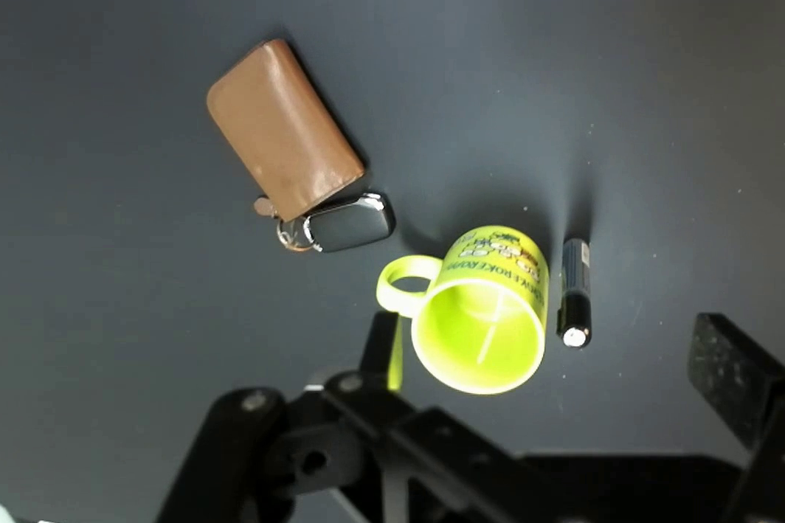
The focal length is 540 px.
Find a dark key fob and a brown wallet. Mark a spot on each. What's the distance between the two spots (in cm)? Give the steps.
Dark key fob: at (351, 223), depth ≈ 42.5 cm
Brown wallet: at (282, 133), depth ≈ 39.2 cm
Difference in the image plane ≈ 7.6 cm
Depth difference = 42.5 − 39.2 = 3.3 cm
Straight-line distance = √(difference in the image plane² + depth difference²) = √(7.6² + 3.3²) = 8.3 cm
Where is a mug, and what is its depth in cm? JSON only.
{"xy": [476, 314], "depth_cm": 44.1}
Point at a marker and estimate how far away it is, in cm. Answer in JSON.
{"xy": [574, 314], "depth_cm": 30.6}
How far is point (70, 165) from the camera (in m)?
0.471
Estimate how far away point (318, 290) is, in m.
0.474
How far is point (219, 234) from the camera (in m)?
0.470
